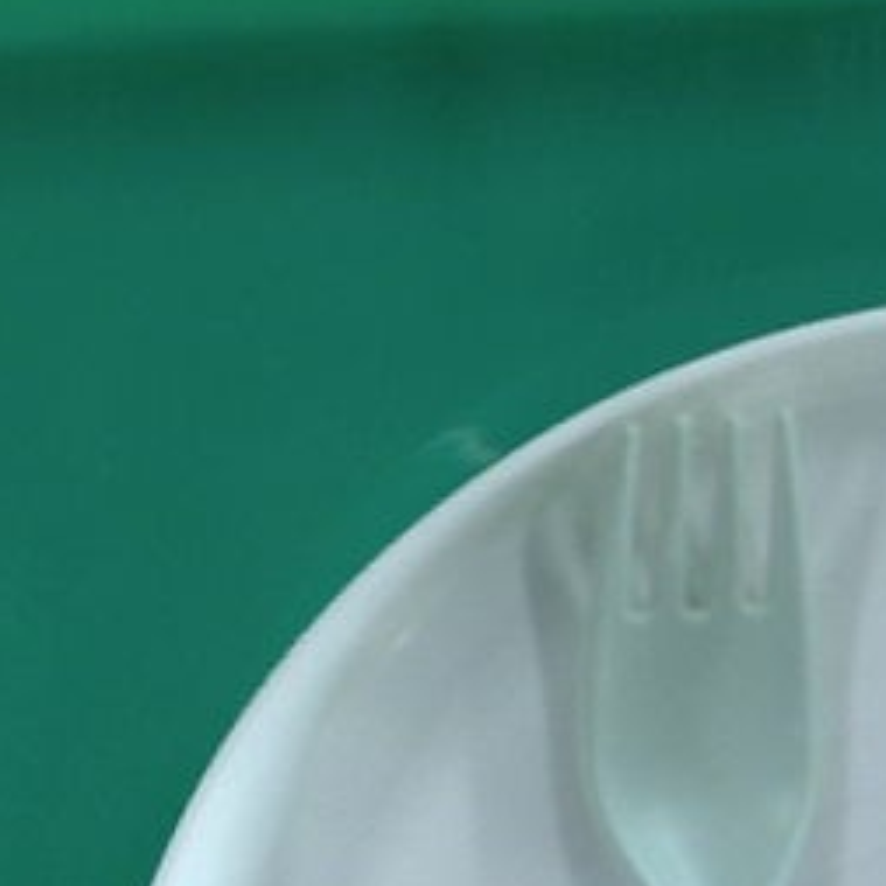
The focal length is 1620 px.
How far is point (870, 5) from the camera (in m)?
0.175
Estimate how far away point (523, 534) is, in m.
0.176
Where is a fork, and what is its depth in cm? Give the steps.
Pixel: (702, 702)
Edge pixels: (590, 798), (814, 798)
Size in pixels = 814 - 590 = 224 px
Physical size ≈ 2.5 cm
Distance = focal length * physical size / size in pixels = 1620 * 2.5 / 224 = 18.1 cm
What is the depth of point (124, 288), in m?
0.181
